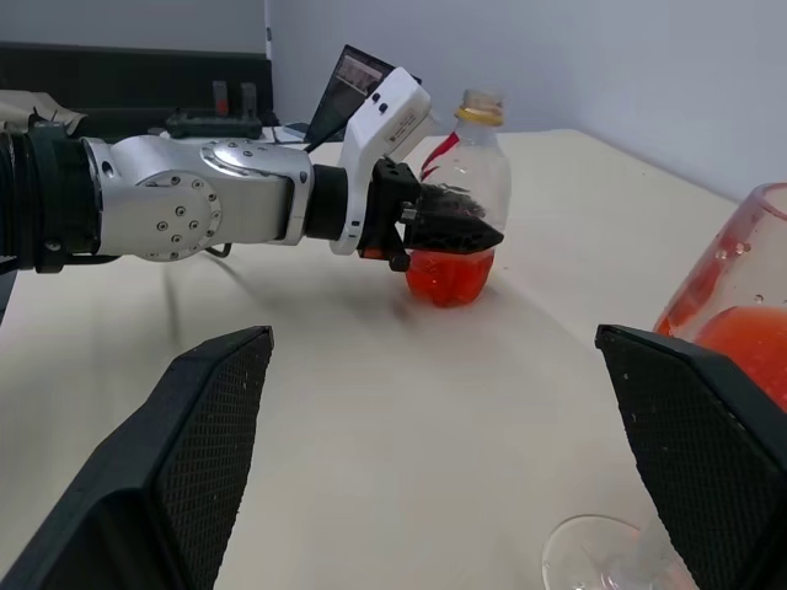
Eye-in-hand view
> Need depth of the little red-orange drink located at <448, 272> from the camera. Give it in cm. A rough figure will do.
35 cm
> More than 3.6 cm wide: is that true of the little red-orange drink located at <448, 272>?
yes
